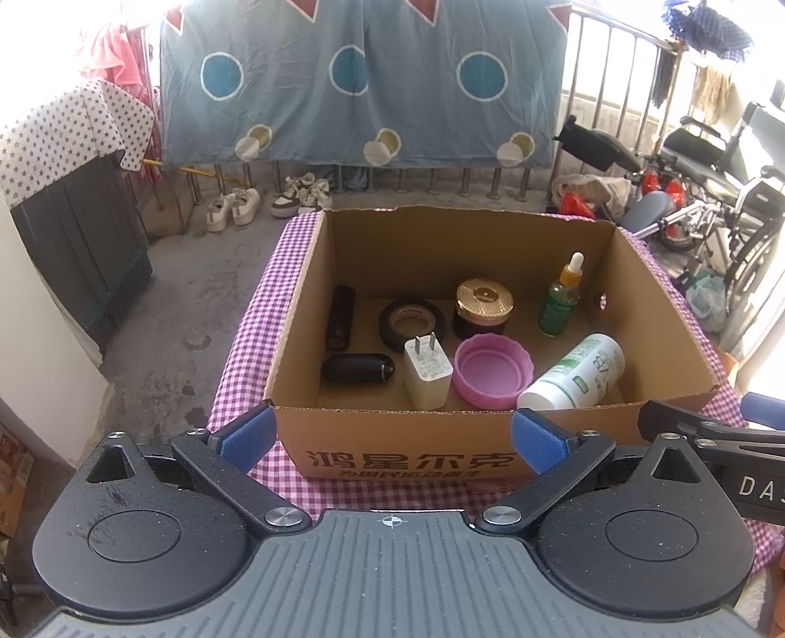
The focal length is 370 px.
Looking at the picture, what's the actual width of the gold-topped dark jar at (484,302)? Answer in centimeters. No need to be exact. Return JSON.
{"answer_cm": 5}

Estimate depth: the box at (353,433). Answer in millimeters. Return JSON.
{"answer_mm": 191}

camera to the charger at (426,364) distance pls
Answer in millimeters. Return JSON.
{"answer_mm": 270}

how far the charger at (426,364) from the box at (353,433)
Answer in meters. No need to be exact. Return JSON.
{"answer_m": 0.10}

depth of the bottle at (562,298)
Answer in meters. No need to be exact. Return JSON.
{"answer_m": 0.32}

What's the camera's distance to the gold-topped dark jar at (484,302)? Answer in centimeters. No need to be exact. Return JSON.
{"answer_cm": 32}

